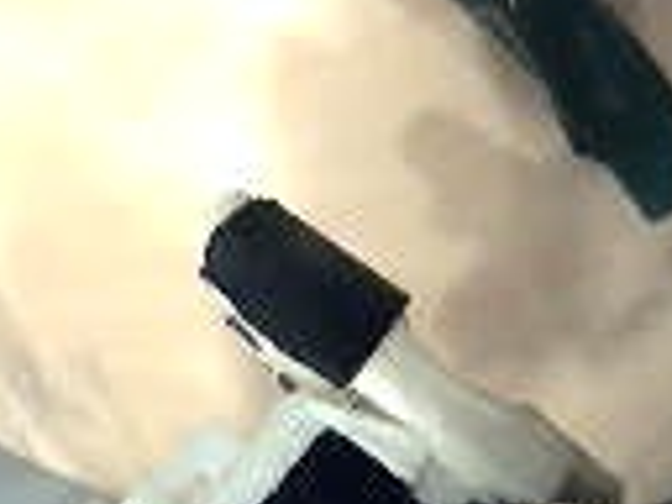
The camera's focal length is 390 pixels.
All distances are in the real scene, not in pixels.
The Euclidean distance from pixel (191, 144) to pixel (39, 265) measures 185 millimetres.
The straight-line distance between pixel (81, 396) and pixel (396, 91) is 375 millimetres.
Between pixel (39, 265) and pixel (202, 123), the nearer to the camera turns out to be pixel (202, 123).
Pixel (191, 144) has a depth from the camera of 183 millimetres.
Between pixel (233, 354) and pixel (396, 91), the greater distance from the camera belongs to pixel (233, 354).
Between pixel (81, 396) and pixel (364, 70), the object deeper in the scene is pixel (81, 396).
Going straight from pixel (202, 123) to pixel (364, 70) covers 79 millimetres.
